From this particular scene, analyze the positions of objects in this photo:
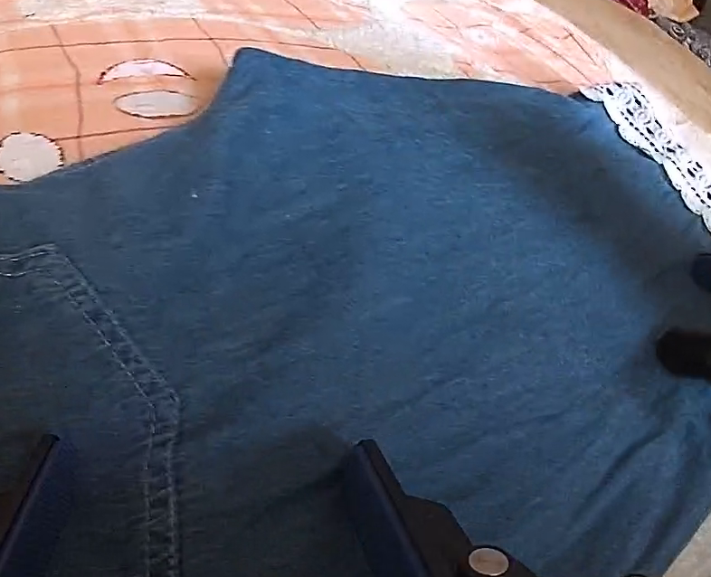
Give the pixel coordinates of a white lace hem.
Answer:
[683, 180]

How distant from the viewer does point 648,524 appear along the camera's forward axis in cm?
14.4

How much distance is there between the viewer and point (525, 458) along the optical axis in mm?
143

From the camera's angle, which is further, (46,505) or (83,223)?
(83,223)

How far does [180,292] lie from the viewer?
136 mm

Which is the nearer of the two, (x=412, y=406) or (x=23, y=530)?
(x=23, y=530)

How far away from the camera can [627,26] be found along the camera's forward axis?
0.769 m

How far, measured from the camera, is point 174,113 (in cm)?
21.1

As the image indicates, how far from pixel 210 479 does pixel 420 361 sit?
0.217 ft

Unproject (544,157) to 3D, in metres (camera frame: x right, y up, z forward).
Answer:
(0.095, 0.063, 0.258)

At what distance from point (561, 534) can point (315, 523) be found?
70mm

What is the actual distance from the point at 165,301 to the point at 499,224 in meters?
0.130

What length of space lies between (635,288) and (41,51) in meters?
0.286

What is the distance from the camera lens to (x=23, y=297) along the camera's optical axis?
11.7cm

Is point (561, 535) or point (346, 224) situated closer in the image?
point (561, 535)

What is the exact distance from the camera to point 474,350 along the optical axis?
0.160 m

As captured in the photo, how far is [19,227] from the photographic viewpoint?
129 millimetres

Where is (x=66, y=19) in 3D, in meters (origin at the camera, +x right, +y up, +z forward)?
(-0.145, 0.149, 0.243)
